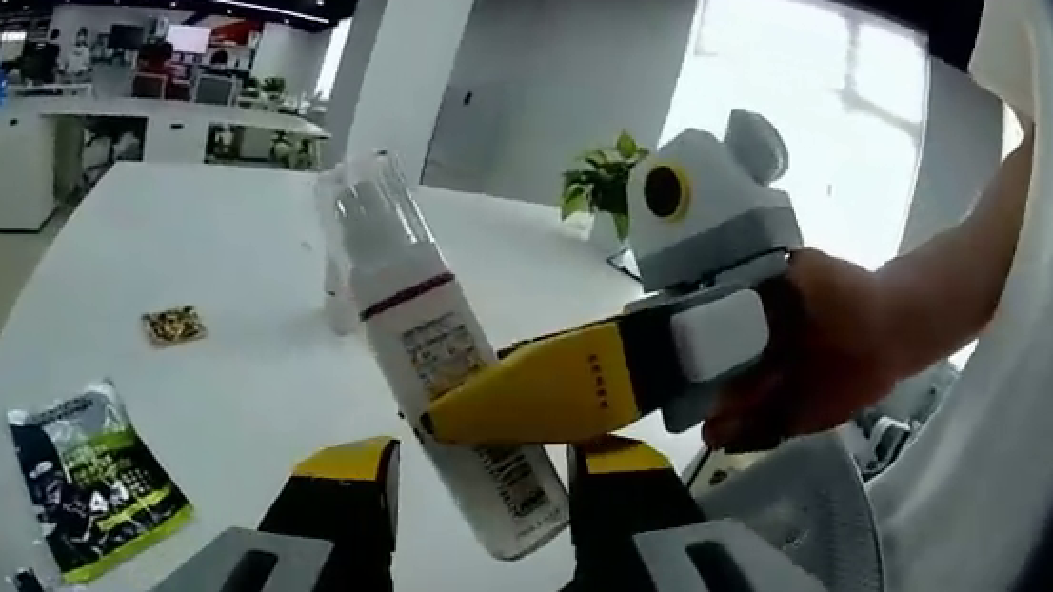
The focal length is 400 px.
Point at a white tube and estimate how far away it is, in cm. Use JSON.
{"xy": [429, 343], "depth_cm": 9.6}
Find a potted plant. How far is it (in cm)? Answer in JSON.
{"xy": [595, 187], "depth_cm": 118.1}
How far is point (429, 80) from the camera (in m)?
2.838
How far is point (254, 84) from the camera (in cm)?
415.4
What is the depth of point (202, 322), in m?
0.346
